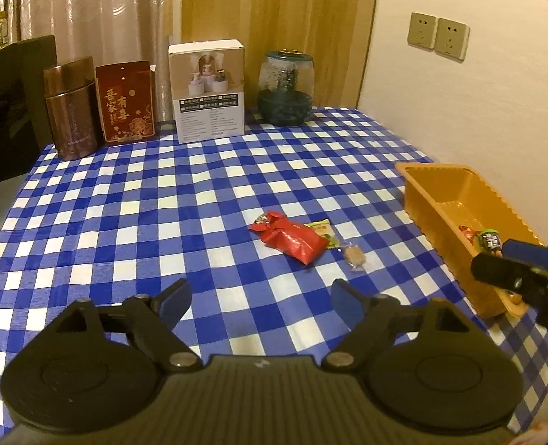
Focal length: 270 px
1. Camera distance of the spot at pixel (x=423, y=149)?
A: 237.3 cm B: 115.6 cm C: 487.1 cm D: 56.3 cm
D
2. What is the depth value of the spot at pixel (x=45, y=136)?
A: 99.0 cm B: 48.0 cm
B
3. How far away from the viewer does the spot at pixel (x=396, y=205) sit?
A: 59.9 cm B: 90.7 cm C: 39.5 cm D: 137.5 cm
C
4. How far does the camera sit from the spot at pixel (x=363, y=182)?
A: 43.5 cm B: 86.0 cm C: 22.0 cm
A
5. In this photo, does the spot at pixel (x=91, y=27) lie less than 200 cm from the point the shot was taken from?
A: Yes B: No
A
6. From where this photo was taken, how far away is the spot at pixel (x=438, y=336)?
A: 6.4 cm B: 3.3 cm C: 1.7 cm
A
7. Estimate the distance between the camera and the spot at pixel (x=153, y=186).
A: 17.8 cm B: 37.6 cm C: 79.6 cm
B
